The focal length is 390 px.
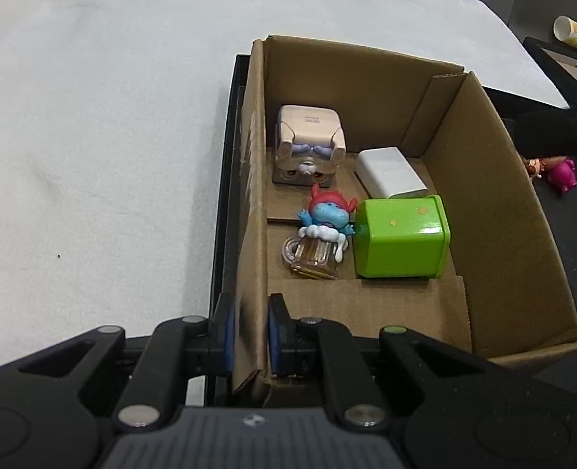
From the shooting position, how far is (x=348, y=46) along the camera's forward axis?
22.6 cm

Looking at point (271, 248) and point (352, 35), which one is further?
point (352, 35)

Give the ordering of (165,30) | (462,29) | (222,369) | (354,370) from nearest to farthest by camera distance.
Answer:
(354,370), (222,369), (165,30), (462,29)

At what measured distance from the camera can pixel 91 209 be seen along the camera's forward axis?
250 millimetres

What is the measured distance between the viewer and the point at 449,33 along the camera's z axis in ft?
1.628

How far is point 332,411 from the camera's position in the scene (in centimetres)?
6.4

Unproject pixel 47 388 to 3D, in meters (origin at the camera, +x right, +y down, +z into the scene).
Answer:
(-0.045, 0.031, 0.059)

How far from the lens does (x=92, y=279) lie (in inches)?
8.74

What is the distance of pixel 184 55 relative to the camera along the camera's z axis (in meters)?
0.371

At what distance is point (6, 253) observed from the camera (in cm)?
21.8

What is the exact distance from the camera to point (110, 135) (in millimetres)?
293

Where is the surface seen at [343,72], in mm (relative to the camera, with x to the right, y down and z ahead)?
(39, -107, 239)

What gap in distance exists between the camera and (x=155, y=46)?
37.7cm

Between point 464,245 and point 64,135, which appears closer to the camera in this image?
point 464,245

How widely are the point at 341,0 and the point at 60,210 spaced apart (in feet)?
1.629

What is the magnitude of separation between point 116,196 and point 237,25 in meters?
0.291

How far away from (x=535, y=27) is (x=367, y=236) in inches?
32.77

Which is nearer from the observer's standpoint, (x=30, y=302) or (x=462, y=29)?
(x=30, y=302)

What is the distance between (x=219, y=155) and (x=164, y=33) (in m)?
0.222

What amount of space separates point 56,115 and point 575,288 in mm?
508

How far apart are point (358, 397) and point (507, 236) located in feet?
0.590

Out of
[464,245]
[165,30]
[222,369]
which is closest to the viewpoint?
[222,369]

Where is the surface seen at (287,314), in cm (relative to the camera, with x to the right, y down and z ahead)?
(0.0, 2.4, 11.5)
